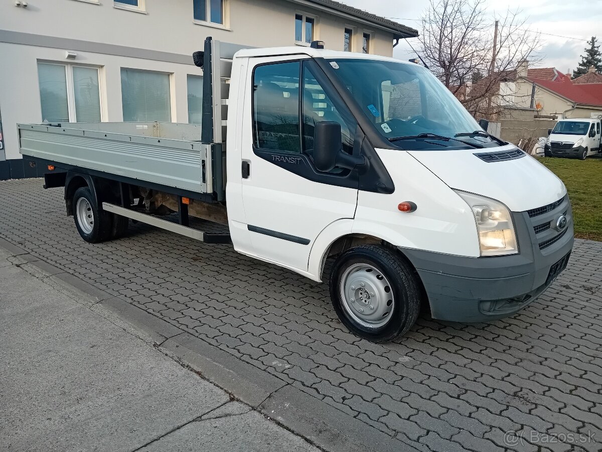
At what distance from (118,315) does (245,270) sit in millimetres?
1725

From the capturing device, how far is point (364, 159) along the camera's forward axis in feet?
12.9

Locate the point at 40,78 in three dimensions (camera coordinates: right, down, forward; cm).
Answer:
(-653, -370, 1291)

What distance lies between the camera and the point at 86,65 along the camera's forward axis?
44.9 feet

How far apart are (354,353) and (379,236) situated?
962mm

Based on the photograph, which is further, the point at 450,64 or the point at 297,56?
the point at 450,64

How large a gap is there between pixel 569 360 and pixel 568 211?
127 centimetres

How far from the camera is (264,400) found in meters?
3.42

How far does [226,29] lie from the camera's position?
1691 centimetres

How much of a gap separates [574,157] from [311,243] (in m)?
24.1

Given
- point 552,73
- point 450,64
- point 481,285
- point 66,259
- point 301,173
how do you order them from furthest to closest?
point 552,73 → point 450,64 → point 66,259 → point 301,173 → point 481,285

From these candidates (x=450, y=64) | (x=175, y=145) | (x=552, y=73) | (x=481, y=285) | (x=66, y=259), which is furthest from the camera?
(x=552, y=73)

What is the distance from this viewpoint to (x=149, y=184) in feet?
19.3

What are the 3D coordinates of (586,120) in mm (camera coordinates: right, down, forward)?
(14225, -5233, 25672)

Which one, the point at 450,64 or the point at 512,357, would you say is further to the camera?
the point at 450,64

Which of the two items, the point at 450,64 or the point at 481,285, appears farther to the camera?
the point at 450,64

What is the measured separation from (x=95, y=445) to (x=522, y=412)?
8.60ft

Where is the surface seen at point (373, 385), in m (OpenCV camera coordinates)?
(0.51, 1.12, 3.61)

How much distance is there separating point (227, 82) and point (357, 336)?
267cm

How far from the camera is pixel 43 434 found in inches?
120

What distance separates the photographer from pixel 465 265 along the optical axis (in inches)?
142

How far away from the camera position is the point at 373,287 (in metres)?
4.08

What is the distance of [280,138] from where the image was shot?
4.51m
